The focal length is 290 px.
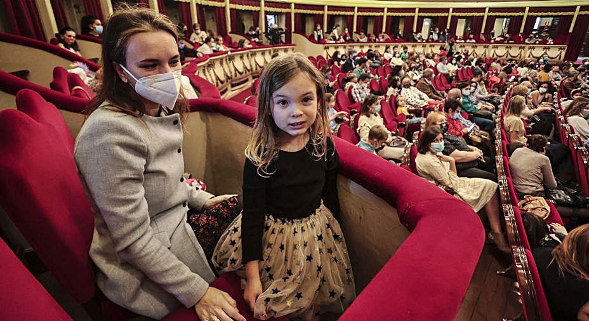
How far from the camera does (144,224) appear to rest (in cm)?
74

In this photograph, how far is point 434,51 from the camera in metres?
15.4

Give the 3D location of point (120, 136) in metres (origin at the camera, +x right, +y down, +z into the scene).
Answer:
(-0.43, -0.06, 0.70)

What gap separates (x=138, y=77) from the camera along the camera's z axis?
30.8 inches

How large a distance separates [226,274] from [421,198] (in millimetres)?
675

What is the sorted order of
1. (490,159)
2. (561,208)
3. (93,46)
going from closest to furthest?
(561,208) → (490,159) → (93,46)

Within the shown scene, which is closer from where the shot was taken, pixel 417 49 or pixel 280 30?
pixel 280 30

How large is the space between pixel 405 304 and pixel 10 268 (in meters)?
0.64

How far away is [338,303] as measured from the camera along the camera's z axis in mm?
1014

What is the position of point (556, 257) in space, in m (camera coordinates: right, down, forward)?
(1.19, 0.44, 1.30)

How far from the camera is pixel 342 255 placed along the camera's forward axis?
1.01 metres

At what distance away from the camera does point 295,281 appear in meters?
0.90

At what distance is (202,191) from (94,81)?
90.2 inches

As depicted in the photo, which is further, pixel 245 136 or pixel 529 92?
pixel 529 92

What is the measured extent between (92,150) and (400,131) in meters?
4.02

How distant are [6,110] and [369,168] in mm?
967

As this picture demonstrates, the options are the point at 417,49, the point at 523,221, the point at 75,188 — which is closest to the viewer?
the point at 75,188

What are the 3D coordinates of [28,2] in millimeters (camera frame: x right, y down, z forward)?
(-4663, -2769, 5023)

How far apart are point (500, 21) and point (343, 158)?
22347 mm

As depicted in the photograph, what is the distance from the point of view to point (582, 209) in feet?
8.03

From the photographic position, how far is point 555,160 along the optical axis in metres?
3.43

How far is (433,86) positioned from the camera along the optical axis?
713 centimetres

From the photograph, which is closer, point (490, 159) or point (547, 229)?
point (547, 229)
